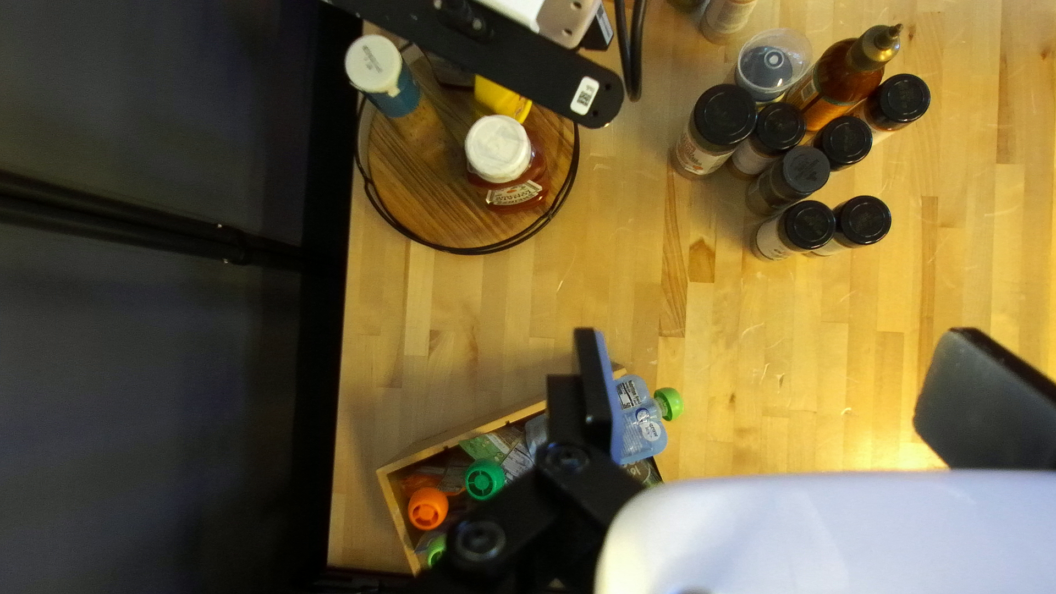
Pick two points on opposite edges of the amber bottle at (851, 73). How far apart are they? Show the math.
Physical size ≈ 5.5 cm
Edge pixels: (830, 46), (868, 95)
Size in the image = sqrt((868 - 830)^2 + (95 - 46)^2) = 62 px
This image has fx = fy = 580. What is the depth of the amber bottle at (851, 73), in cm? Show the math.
Depth = focal length * physical size / size in the image = 580 * 5.5 / 62 = 51.5 cm
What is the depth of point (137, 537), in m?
0.573
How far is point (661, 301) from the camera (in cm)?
63.1
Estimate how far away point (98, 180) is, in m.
0.531
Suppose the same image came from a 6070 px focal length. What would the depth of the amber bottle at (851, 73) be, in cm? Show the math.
Depth = focal length * physical size / size in the image = 6070 * 5.5 / 62 = 538.5 cm
